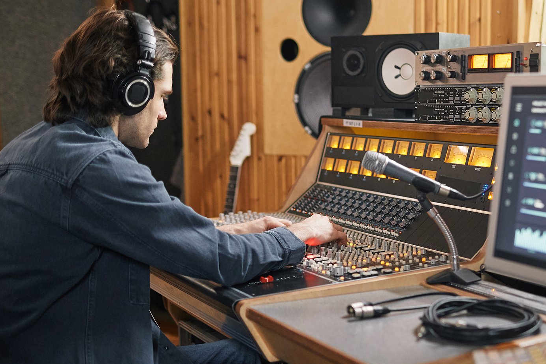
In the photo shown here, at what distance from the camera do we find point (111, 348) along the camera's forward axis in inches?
48.4

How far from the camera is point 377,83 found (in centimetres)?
212

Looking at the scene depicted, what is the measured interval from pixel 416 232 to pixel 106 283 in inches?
30.9

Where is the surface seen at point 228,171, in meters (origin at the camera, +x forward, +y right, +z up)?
(3.48, -0.24, 0.06)

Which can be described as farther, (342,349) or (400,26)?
(400,26)

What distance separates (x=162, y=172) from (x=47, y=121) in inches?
97.2

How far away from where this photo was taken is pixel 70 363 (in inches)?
47.7

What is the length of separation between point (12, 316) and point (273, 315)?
0.50 meters

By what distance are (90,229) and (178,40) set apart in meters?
2.59

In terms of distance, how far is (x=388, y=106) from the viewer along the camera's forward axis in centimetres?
212

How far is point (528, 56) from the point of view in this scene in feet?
5.06

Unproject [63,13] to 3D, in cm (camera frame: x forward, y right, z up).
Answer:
(375, -122, 98)

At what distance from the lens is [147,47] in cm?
138

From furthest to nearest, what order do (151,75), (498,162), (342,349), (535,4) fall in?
1. (535,4)
2. (151,75)
3. (498,162)
4. (342,349)

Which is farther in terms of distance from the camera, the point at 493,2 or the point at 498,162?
the point at 493,2

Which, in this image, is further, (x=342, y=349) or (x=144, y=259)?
(x=144, y=259)

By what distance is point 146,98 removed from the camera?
1.38m

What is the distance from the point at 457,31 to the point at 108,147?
189 centimetres

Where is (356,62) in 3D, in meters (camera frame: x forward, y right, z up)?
(2.21, 0.29, 0.41)

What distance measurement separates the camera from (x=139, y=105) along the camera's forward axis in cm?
137

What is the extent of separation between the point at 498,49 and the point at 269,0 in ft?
5.67

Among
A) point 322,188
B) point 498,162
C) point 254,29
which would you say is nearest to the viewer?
point 498,162

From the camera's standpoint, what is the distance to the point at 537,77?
1.11 m
